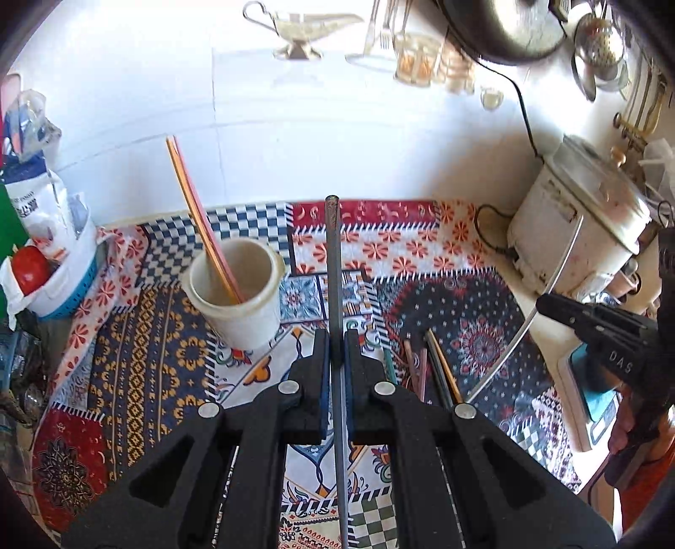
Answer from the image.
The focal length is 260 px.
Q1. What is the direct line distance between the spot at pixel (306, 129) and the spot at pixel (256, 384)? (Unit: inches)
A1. 12.1 in

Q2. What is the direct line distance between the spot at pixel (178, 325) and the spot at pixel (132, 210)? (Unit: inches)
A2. 8.3 in

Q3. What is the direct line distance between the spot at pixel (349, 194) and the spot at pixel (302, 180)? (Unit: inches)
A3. 3.1 in

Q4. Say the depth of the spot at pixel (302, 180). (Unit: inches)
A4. 13.9 in

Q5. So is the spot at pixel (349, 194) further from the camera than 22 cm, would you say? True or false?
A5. true

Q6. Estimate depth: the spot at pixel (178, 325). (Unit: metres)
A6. 0.271 m

